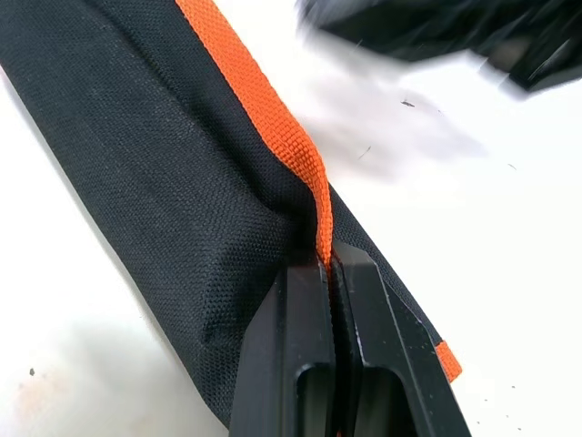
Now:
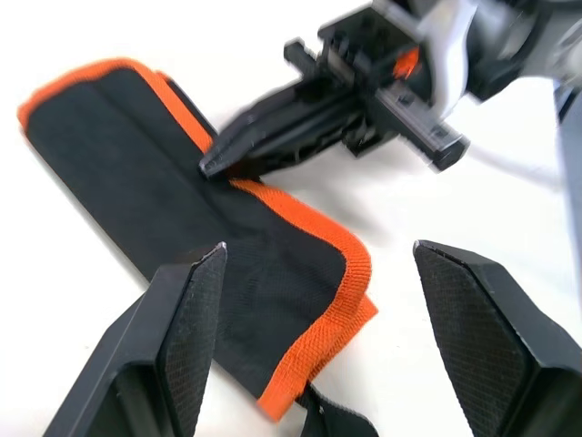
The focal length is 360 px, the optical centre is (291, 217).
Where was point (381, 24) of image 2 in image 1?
out of view
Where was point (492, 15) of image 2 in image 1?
out of view
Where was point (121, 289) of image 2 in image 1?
[112, 272]
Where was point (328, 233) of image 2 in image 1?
moved
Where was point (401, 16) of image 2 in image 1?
out of view
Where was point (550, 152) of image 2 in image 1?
out of view
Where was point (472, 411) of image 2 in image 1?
on the gripper
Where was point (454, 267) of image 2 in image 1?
on the gripper
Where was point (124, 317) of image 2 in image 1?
on the gripper
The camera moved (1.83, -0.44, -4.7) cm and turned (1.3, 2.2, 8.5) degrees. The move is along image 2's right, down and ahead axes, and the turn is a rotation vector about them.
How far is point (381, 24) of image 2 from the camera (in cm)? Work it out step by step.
In image 1: out of view, so can't triangulate
Depth ≈ 15.1 cm
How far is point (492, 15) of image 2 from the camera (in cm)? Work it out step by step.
In image 1: out of view, so can't triangulate
Depth ≈ 16.0 cm
